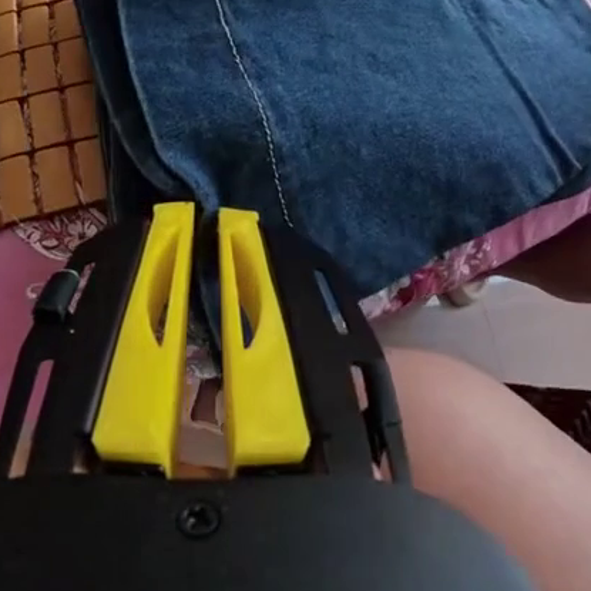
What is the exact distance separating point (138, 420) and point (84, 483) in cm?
1.6

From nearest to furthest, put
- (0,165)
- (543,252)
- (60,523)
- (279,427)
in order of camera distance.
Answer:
(60,523) < (279,427) < (0,165) < (543,252)

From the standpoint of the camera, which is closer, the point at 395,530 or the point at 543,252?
the point at 395,530

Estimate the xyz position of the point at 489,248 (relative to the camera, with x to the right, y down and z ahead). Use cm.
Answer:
(16.9, -3.4, 33.3)

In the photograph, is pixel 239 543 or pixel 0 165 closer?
pixel 239 543

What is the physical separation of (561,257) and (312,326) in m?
0.681

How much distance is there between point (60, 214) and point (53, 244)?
0.062 ft

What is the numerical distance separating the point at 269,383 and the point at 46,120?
0.233 meters

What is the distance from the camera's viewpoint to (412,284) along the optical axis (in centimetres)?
30.2

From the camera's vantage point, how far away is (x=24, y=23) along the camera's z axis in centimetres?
20.0

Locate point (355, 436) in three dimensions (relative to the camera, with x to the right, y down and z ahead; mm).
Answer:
(11, 25, 72)

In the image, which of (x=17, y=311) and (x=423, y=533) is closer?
(x=423, y=533)

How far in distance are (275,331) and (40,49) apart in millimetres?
271

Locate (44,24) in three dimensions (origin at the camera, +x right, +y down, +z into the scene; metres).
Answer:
(-0.178, -0.192, 0.205)

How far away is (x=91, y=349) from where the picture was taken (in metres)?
0.073

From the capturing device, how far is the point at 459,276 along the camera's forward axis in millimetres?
331

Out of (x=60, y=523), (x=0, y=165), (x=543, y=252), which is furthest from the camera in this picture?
(x=543, y=252)

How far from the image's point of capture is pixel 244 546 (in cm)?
5.1

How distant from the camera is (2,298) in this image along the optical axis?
19.5 cm

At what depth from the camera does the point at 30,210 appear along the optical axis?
0.197 meters

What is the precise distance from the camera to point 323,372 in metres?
0.081

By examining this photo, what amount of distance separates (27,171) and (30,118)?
0.038 meters

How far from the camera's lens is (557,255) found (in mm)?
614
